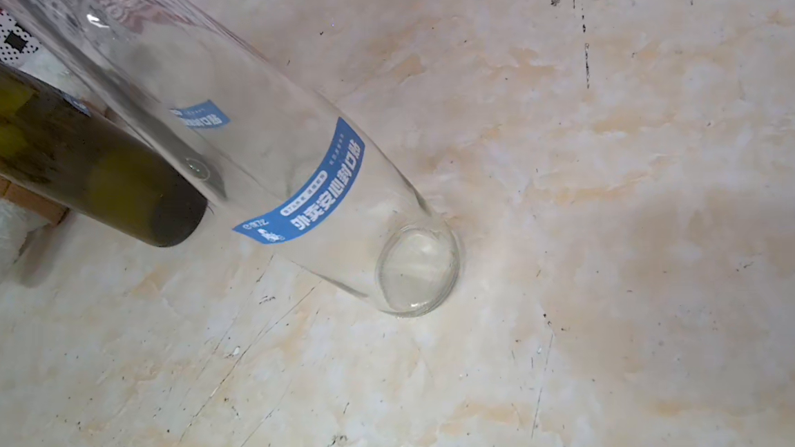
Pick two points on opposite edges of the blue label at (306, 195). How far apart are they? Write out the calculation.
Physical size ≈ 6.5 cm
Edge pixels: (262, 242), (361, 139)
Size in the image = √((361 - 262)² + (242 - 139)²) = 143 px
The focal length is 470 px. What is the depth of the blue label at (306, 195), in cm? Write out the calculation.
Depth = focal length × physical size / size in the image = 470 × 6.5 / 143 = 21.4 cm
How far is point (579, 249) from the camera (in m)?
0.31
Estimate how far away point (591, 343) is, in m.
0.28
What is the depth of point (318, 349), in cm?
35.6
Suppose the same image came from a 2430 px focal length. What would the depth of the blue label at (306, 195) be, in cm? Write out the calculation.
Depth = focal length × physical size / size in the image = 2430 × 6.5 / 143 = 110.5 cm
